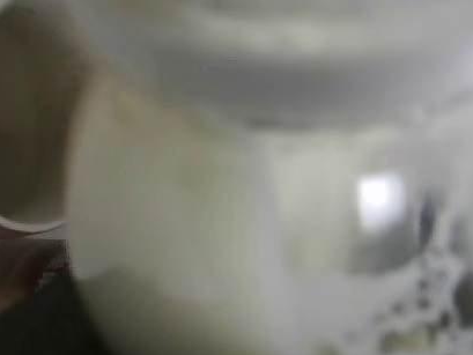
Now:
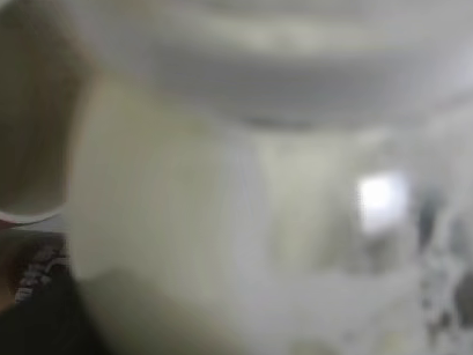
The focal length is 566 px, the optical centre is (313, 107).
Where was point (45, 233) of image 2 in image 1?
[56, 240]
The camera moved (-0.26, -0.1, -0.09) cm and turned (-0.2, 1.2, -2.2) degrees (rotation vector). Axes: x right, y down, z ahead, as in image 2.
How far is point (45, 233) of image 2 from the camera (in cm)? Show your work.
Same point in image 1: (56, 240)
Lens distortion: small
Corrected for the turn = (56, 240) rotated by (0.2, -1.2, 2.2) degrees = (37, 229)
Disparity in x = 37 - 45 = -8 px, too small to triangulate
Depth by eye ≈ 25.7 cm
